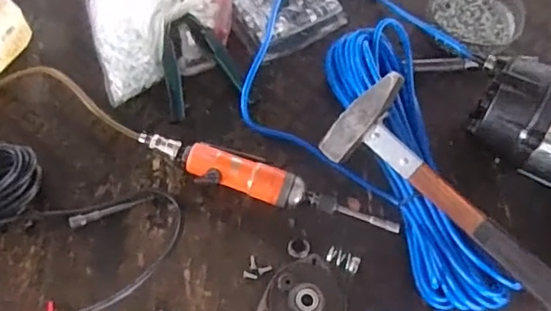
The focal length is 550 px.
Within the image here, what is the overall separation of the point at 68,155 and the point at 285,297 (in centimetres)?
31.7

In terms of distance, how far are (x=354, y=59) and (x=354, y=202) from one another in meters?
0.180

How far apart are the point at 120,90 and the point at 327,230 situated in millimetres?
315

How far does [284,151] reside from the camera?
704 mm

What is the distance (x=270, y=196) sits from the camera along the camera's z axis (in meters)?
0.635

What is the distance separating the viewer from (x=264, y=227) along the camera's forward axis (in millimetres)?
650

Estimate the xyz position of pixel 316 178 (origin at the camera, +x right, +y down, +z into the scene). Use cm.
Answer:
(5.2, 2.9, 69.6)

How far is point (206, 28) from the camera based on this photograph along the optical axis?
2.419ft

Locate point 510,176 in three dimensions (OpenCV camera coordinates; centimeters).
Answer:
(30.0, 2.7, 72.0)

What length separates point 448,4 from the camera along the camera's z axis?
0.808 m

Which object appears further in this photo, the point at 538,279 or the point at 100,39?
the point at 100,39

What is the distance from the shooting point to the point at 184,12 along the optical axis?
0.723m

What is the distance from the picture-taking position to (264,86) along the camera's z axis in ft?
2.414

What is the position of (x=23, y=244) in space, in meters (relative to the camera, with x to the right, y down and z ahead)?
(-0.287, 0.101, 0.615)

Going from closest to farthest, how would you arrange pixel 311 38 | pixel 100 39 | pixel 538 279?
pixel 538 279, pixel 100 39, pixel 311 38

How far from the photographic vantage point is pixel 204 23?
73.8 cm

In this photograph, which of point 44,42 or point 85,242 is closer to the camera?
point 85,242

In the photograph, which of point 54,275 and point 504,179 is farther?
point 504,179

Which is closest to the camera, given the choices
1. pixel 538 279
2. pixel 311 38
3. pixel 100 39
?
pixel 538 279

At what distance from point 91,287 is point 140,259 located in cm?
6.1

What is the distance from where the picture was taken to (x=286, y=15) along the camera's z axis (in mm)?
754

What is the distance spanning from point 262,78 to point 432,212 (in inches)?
10.99

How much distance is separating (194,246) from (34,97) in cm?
29.3
